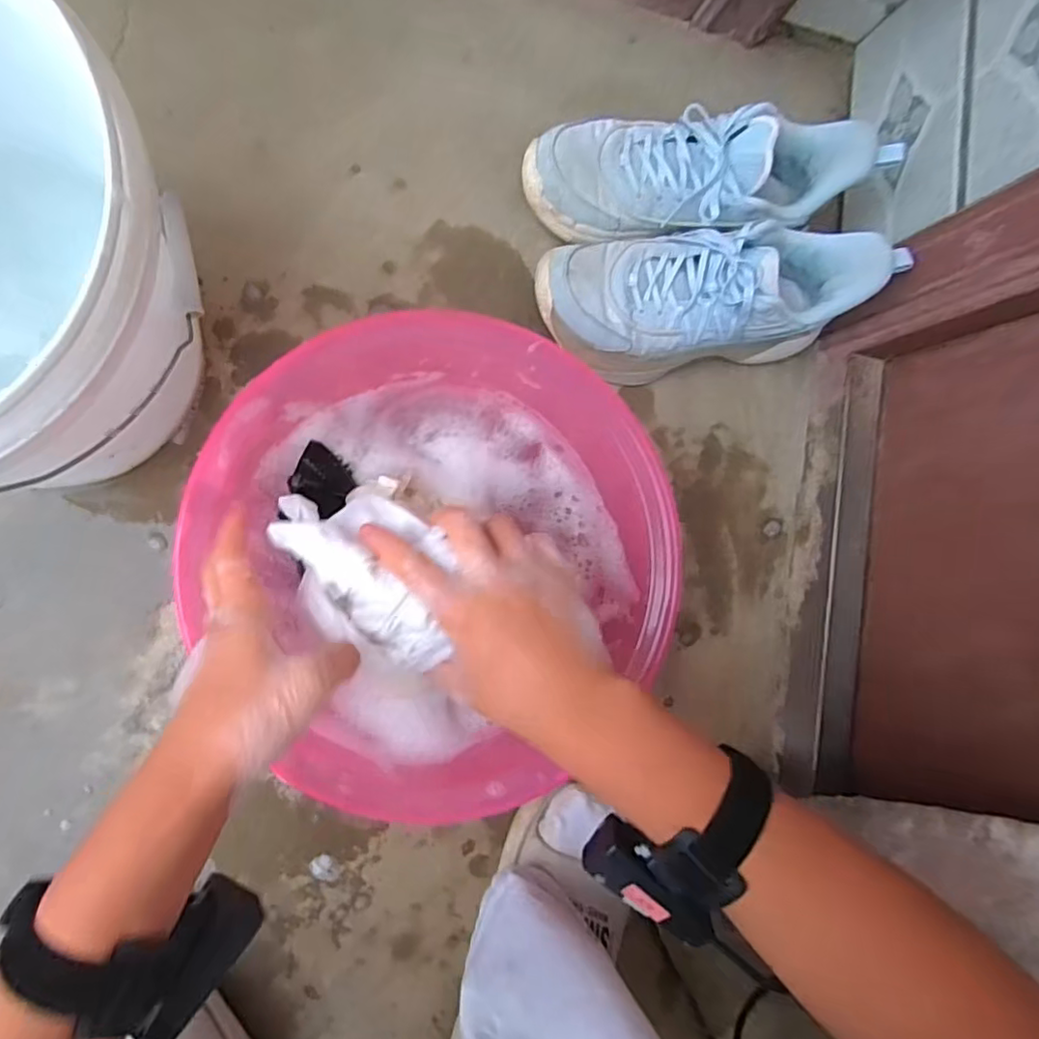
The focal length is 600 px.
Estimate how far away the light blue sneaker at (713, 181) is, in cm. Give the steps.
Edges: (522, 184), (904, 153)
Physical span across the line of sight ≈ 31.9 cm
Span in the image = √((904 − 522)² + (184 − 153)²) = 383 px
Depth = focal length × physical span / span in the image = 600 × 31.9 / 383 = 50.0 cm
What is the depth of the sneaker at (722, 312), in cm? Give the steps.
Edges: (539, 310), (911, 267)
Physical span across the line of sight ≈ 31.9 cm
Span in the image = √((911 − 539)² + (310 − 267)²) = 374 px
Depth = focal length × physical span / span in the image = 600 × 31.9 / 374 = 51.2 cm
